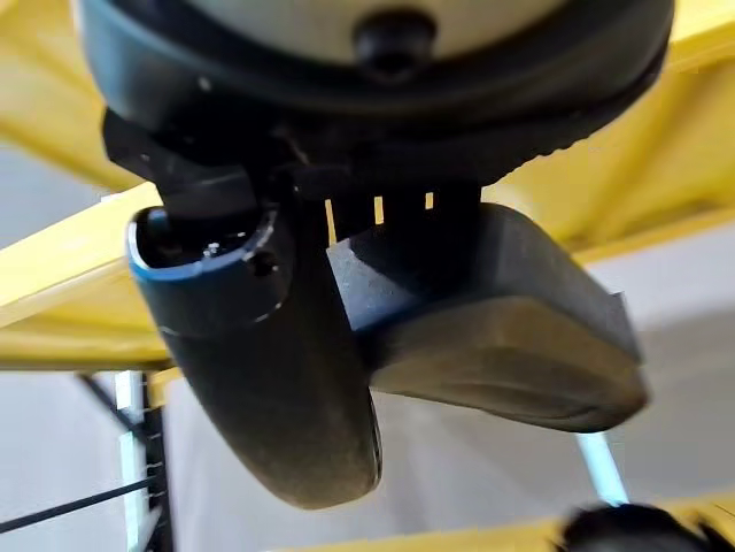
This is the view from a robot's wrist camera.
I need to know which of the spot at <141, 280> and the spot at <463, 303> is farther from the camera.
[A] the spot at <141, 280> [B] the spot at <463, 303>
B
I need to know which of the spot at <286, 496> and the spot at <507, 144> is farther from the camera.
[A] the spot at <286, 496> [B] the spot at <507, 144>
A
I need to know which of the spot at <315, 437> and the spot at <418, 63> is farther from the camera.
[A] the spot at <418, 63> [B] the spot at <315, 437>
B
Find the real distance, not the image one, between the spot at <507, 144> and the spot at <418, 63>.
[A] 35 millimetres [B] 24 millimetres
B
How far away from the viewer does the spot at <466, 339> sit?
[A] 25 millimetres [B] 93 millimetres [C] 13 millimetres [D] 48 millimetres
B
